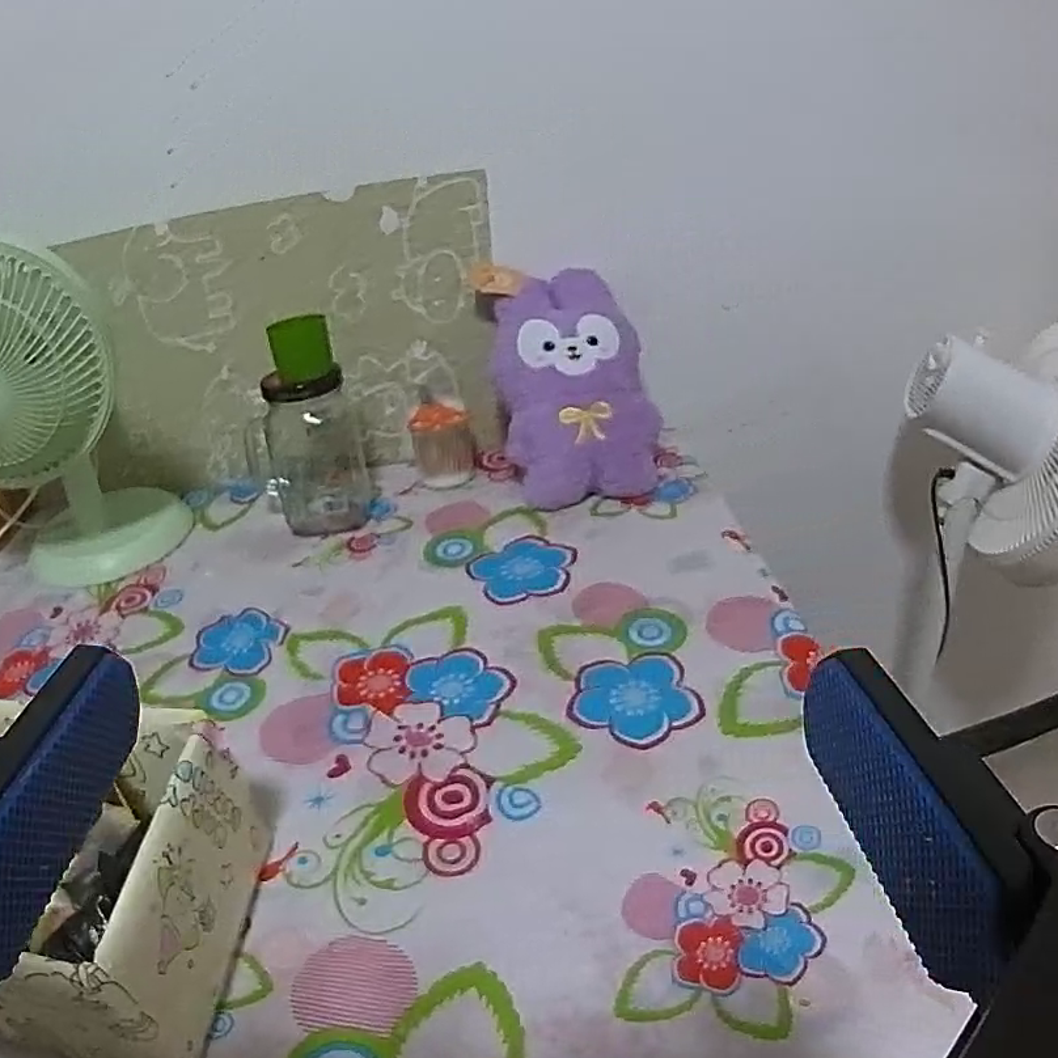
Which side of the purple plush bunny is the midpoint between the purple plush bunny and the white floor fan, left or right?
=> right
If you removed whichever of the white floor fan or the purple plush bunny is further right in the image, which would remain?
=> the purple plush bunny
